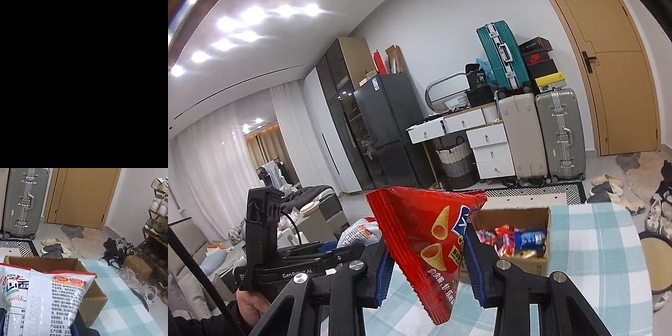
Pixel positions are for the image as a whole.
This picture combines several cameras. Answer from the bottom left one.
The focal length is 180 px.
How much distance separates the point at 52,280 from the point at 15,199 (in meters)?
1.932

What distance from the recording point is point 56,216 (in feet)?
9.851

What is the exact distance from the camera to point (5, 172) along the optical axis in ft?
5.349

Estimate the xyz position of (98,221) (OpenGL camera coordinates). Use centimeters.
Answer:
(29.8, 59.3, -353.6)

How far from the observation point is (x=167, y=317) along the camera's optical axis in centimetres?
170.5

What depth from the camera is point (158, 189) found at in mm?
2068

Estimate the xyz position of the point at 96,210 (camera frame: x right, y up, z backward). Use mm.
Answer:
(263, 793, -3383)

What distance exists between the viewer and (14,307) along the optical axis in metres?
0.100

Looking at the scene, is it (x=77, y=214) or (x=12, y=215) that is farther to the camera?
(x=77, y=214)

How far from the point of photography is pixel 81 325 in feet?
0.326

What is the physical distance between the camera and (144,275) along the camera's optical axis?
196.2cm

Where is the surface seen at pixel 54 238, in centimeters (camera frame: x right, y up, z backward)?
(-39.1, 18.6, -237.5)

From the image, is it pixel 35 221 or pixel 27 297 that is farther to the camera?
pixel 35 221

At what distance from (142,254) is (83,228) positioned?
53.26 inches

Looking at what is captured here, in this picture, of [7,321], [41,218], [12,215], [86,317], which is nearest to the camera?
[7,321]

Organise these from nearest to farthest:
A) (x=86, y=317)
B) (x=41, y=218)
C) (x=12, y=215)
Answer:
(x=86, y=317) < (x=12, y=215) < (x=41, y=218)

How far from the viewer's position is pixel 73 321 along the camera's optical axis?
0.345 ft

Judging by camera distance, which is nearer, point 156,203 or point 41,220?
point 156,203

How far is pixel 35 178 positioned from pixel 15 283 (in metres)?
1.928

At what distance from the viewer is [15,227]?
1.988 meters

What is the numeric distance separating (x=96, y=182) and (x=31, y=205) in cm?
158.9

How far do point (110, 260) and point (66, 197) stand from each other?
4.471 feet

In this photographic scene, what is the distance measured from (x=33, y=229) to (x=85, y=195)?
1.390m
